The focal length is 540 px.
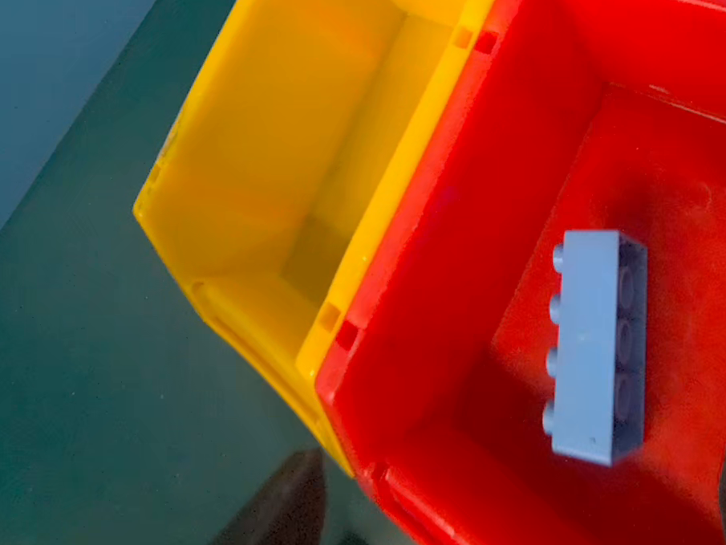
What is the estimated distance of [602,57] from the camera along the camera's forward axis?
16.7 cm

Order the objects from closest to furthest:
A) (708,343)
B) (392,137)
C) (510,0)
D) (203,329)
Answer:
(510,0) → (708,343) → (392,137) → (203,329)

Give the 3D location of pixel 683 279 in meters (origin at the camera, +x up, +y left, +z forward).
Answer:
(-0.004, -0.108, 0.167)

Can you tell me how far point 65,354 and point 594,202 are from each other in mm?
352

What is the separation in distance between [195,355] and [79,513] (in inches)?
4.31

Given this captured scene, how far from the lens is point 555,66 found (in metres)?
0.16

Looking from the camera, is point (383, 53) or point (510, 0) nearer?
point (510, 0)

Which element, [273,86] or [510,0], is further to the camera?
[273,86]

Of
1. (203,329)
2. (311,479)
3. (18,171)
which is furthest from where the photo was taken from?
(18,171)

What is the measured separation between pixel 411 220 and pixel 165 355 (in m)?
0.24

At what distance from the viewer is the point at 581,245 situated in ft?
0.52

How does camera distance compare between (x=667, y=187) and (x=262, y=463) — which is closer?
(x=667, y=187)

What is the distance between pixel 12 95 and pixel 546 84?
43.7 cm

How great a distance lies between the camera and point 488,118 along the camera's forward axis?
0.492 feet

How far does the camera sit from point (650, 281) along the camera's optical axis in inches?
6.84

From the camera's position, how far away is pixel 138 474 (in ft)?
1.14

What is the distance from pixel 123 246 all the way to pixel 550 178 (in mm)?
298

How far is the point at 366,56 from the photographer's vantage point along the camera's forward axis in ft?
0.83

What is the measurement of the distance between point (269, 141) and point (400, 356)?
0.12 m

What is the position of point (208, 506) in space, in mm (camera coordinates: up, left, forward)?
(-101, 67, 309)

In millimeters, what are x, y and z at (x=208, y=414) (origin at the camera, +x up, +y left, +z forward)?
(-64, 73, 320)

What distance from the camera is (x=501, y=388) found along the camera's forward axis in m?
0.20

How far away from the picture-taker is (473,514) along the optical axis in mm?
172
